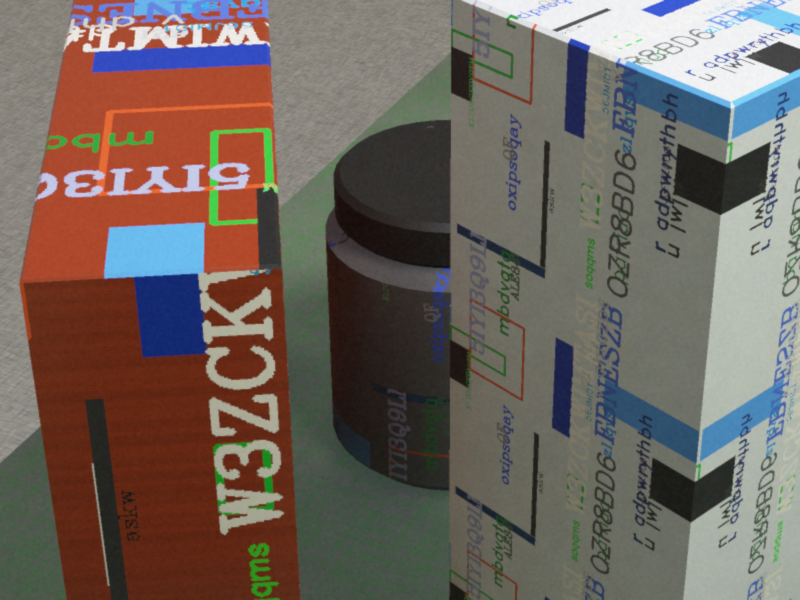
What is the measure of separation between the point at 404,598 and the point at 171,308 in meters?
0.177

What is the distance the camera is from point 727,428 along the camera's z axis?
342mm

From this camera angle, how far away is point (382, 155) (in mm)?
533

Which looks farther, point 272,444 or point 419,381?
point 419,381

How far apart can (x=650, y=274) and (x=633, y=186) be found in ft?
0.057

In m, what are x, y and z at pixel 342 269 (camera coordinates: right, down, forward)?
(-0.017, -0.009, 0.520)

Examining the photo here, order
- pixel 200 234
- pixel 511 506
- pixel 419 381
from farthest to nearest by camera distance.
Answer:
pixel 419 381 → pixel 511 506 → pixel 200 234

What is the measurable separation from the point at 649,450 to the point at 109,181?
0.133 meters

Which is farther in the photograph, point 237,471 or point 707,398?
point 237,471

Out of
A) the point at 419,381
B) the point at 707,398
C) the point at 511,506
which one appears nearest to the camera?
the point at 707,398

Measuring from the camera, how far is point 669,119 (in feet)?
1.019

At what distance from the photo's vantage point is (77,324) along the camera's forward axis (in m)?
0.359

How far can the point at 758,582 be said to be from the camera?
37.8 cm

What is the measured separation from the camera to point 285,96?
2245 millimetres

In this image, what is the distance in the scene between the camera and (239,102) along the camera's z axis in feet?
1.382

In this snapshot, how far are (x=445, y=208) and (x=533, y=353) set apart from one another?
145 mm

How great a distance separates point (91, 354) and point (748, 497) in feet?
0.456

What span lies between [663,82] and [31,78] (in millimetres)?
2078

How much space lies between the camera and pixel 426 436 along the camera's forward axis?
0.531 metres

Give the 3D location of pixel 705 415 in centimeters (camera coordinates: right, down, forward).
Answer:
(5.8, 2.2, 33.4)

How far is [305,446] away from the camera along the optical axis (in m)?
0.570

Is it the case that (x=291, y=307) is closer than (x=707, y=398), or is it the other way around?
(x=707, y=398)

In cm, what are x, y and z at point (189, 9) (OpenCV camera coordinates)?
(-5.7, -7.8, 47.0)
